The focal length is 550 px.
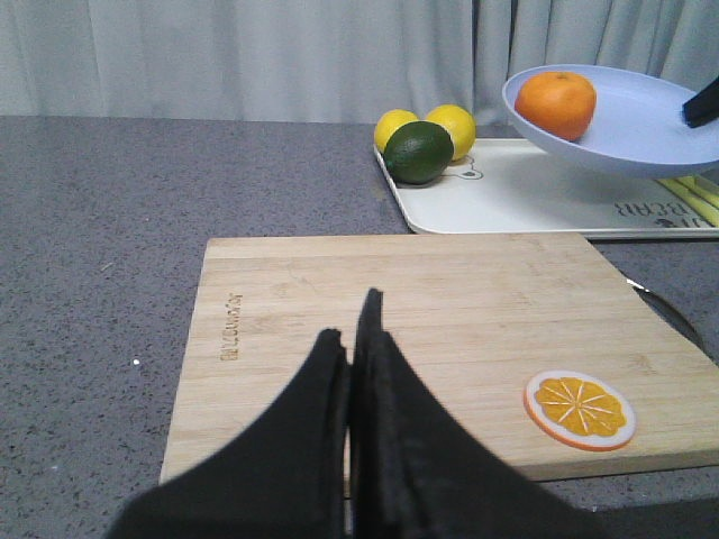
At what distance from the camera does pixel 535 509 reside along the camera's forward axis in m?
0.061

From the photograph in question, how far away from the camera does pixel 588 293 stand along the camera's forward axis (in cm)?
41.7

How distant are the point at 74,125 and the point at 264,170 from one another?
294 mm

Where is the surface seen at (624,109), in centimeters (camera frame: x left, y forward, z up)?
(-28.9, 60.8, 14.8)

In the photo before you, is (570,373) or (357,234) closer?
(570,373)

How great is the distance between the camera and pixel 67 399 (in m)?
0.317

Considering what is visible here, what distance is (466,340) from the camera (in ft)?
1.174

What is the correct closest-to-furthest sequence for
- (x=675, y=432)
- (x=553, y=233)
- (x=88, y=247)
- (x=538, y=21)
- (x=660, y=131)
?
(x=675, y=432) → (x=88, y=247) → (x=553, y=233) → (x=660, y=131) → (x=538, y=21)

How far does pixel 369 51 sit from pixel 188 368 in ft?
1.895

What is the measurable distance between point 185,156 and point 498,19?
46.0 cm

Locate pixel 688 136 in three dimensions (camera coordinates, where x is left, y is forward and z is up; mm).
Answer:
(-333, 565, 110)

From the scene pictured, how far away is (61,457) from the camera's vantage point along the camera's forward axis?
0.283 meters

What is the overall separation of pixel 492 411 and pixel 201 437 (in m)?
0.155

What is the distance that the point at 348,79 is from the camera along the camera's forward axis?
0.789 m

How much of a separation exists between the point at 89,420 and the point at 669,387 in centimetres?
33.3

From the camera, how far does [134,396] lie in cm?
32.1

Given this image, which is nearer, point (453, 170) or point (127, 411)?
point (127, 411)

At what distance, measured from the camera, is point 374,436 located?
0.088m

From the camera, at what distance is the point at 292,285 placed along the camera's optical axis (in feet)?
1.318

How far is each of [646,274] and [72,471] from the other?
0.447m

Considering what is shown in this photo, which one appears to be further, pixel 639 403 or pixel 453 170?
pixel 453 170

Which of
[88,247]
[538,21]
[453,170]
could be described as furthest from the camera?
[538,21]

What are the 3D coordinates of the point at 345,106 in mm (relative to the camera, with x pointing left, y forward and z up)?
(22, 809, 203)
